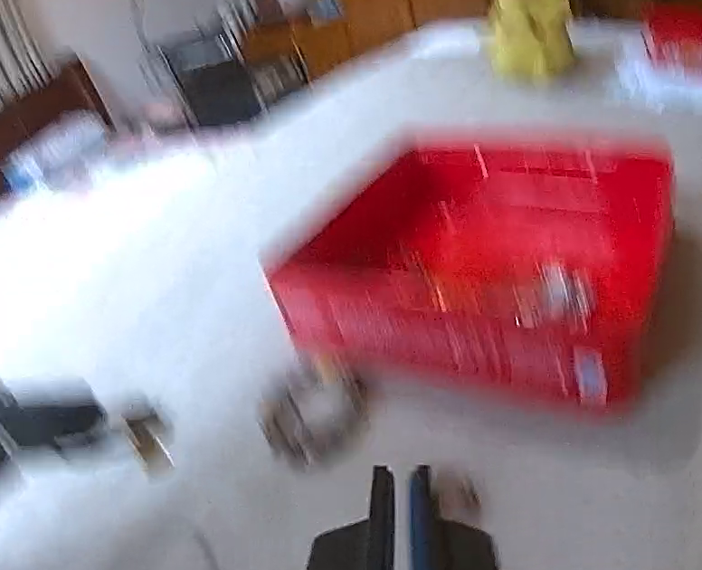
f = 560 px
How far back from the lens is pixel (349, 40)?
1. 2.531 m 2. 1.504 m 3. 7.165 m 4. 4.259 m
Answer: 1
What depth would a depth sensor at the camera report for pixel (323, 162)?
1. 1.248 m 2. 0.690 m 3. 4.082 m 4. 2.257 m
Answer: 2
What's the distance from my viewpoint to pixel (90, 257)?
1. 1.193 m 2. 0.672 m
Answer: 2
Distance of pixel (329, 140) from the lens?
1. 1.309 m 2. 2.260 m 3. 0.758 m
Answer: 3
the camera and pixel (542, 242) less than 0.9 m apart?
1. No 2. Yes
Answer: 2
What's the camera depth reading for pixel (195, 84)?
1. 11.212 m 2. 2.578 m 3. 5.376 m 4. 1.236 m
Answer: 2
